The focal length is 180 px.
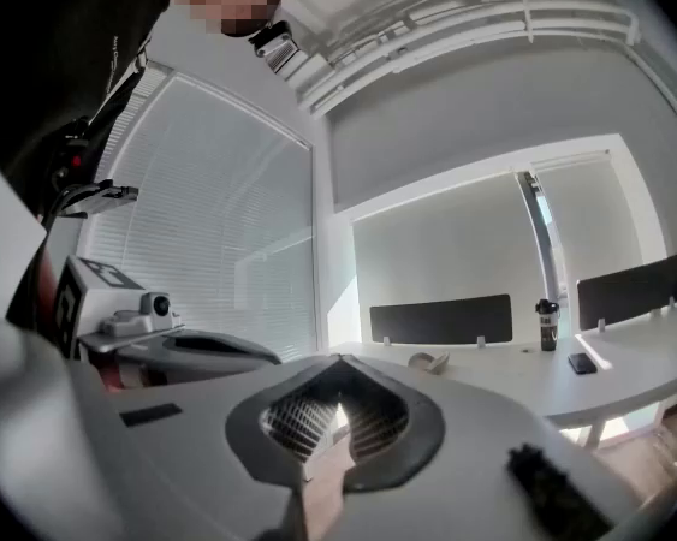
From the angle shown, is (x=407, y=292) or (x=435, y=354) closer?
(x=435, y=354)

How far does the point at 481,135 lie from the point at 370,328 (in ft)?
5.057

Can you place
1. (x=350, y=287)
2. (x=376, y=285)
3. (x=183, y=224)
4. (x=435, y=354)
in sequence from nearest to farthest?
1. (x=183, y=224)
2. (x=435, y=354)
3. (x=376, y=285)
4. (x=350, y=287)

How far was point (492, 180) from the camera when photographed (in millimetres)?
934

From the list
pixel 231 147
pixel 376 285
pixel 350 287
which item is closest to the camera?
pixel 231 147

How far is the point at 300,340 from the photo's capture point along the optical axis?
107.3cm

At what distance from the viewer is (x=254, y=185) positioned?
1.001m

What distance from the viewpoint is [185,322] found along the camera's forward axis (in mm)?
636

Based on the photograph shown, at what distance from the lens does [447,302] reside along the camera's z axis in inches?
33.73

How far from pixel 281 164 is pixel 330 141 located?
35.23 inches

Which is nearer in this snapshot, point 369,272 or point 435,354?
point 435,354

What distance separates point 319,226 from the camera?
1382 mm

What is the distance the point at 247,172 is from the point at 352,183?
848 millimetres

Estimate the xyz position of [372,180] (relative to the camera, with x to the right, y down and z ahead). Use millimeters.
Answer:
(267, -713, 1332)

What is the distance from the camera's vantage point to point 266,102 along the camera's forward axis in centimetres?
111.0

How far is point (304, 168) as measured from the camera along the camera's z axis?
138.5 centimetres

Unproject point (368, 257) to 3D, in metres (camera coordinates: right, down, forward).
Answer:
(0.236, -0.099, 1.407)

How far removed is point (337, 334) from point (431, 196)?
124.7cm

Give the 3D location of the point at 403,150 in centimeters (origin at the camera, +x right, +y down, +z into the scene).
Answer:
(50.8, -93.9, 121.3)

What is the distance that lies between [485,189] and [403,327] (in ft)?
3.546

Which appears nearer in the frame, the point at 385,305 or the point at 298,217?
the point at 385,305

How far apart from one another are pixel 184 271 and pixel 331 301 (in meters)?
0.947

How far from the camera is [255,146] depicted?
40.52 inches
